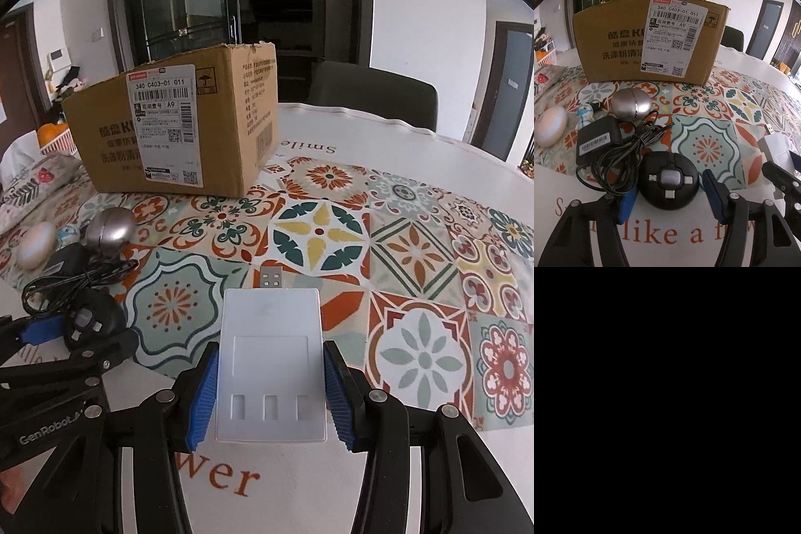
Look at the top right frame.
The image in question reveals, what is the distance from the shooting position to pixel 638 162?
4.30 inches

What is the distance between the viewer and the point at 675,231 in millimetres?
95

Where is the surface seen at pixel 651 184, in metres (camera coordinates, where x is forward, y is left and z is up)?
(0.098, 0.014, -0.042)

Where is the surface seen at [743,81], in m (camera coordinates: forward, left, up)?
(0.260, -0.190, 0.135)

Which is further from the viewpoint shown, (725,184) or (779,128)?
(779,128)

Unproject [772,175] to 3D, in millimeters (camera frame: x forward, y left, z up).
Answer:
(89, -107, -41)

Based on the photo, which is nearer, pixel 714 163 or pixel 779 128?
pixel 714 163

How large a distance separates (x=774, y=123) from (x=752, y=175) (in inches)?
5.72

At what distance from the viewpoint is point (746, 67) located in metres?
0.33

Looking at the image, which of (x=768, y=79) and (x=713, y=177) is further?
(x=768, y=79)

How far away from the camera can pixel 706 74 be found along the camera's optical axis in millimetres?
192

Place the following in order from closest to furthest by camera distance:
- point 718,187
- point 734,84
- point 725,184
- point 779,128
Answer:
point 718,187 → point 725,184 → point 779,128 → point 734,84

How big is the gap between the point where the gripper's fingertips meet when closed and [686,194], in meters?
0.04

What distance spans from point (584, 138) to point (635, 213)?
0.304ft

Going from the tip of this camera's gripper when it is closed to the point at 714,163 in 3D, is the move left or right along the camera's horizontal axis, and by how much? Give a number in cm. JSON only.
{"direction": "right", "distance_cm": 5.1}

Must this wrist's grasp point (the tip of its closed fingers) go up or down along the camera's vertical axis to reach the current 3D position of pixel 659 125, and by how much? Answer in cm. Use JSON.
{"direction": "up", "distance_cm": 5.0}

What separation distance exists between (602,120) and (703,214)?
0.15 metres

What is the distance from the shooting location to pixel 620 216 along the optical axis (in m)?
0.06

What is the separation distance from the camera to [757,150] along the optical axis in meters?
0.15

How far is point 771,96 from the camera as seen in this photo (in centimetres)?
24.8

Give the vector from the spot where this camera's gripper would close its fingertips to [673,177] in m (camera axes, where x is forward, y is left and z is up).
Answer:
(-0.029, -0.001, 0.005)

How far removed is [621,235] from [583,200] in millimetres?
56

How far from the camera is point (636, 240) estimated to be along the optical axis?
3.41 inches

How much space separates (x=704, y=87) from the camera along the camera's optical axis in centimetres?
21.8

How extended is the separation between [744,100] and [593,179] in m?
0.28

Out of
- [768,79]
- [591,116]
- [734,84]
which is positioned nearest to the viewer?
[591,116]

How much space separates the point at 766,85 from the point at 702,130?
32.0 cm
